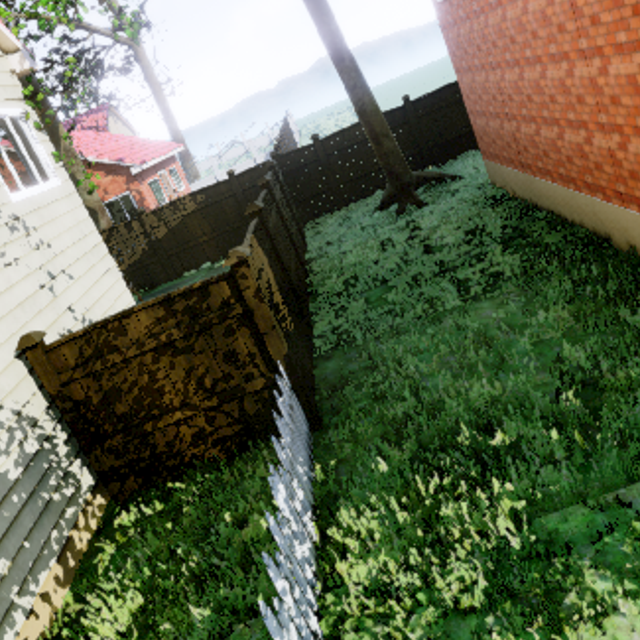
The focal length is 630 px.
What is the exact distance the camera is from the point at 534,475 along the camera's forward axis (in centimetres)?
585

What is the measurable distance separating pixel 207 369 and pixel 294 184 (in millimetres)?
13054

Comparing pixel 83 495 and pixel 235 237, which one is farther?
pixel 235 237

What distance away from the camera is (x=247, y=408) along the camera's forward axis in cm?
817

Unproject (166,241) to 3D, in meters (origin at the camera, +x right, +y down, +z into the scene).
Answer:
(-5.04, -2.63, 20.49)

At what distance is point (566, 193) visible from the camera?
1076 cm

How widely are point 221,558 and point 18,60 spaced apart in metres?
9.13

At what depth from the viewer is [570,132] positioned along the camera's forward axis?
953 cm

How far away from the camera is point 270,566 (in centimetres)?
459

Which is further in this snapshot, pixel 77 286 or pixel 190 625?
pixel 77 286

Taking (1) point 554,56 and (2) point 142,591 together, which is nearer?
(2) point 142,591

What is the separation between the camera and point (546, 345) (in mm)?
7882

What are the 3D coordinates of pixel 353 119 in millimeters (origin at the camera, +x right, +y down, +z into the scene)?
(3078, -18674, 57349)

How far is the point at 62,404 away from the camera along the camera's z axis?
314 inches

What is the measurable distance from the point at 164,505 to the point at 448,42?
38.4 feet

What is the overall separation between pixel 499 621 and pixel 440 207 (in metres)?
12.0

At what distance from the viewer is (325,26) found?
15.1 m

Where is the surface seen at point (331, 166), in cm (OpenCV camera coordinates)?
(37, -494, 1986)

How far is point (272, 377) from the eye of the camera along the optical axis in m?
8.00

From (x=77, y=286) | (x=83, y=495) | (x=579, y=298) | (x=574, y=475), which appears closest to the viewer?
(x=574, y=475)

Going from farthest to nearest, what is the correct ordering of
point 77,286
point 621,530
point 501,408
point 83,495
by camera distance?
1. point 77,286
2. point 83,495
3. point 501,408
4. point 621,530

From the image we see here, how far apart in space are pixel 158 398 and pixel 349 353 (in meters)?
3.18

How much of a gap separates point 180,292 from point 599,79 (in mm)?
5932
